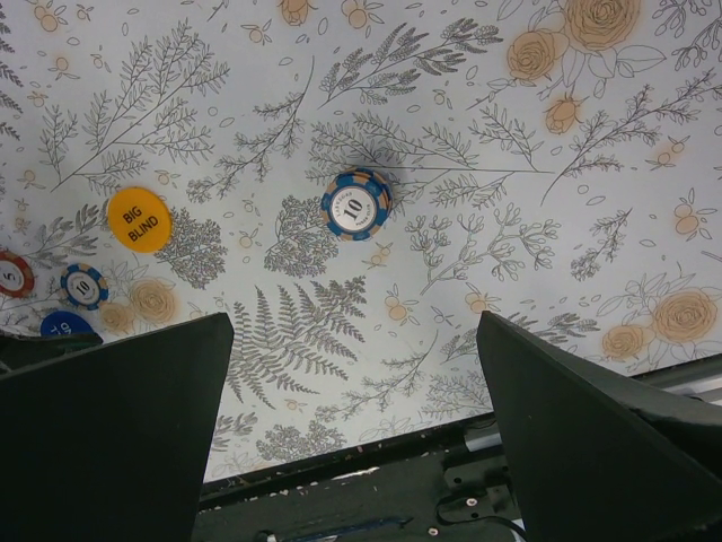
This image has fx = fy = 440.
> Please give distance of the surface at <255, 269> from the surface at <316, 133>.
about 4.3 inches
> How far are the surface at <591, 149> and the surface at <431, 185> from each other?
about 3.9 inches
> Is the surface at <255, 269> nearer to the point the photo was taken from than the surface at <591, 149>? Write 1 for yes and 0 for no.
0
